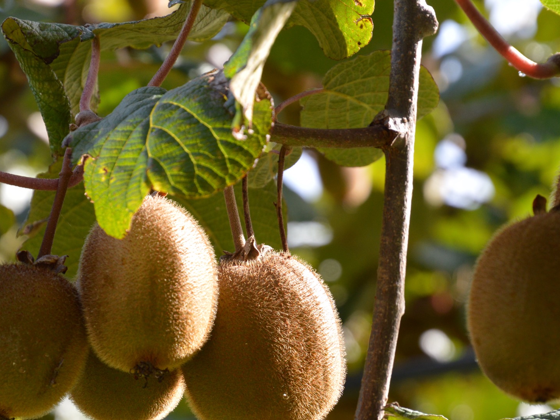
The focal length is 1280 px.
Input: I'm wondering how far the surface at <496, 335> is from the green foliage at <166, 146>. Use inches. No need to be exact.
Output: 5
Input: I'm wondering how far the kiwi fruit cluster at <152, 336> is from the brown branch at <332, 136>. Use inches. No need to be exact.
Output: 4
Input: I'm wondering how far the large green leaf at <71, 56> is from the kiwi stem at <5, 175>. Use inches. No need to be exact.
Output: 3
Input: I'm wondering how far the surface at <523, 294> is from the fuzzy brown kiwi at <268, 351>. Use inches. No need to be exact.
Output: 4
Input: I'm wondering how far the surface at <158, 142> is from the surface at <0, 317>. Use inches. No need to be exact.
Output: 3
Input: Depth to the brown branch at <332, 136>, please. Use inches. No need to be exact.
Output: 17
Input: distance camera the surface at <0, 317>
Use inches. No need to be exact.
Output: 17
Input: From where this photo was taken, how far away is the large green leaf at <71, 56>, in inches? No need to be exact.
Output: 20
